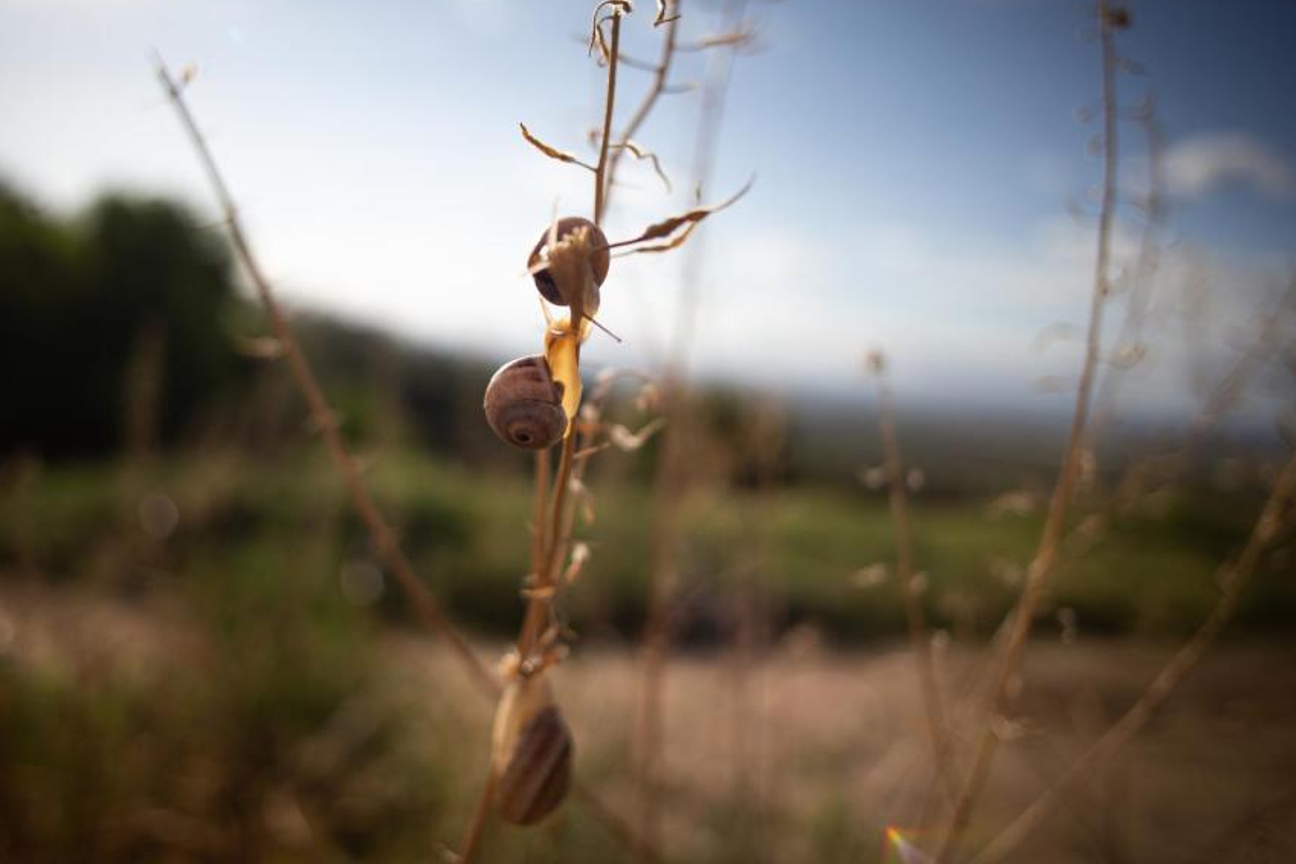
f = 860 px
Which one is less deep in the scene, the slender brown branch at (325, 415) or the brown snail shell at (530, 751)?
the brown snail shell

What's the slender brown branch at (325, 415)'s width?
approx. 0.3 centimetres

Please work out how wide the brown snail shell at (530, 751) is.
approx. 1.0 centimetres

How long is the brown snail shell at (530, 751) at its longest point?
approx. 1.9 centimetres

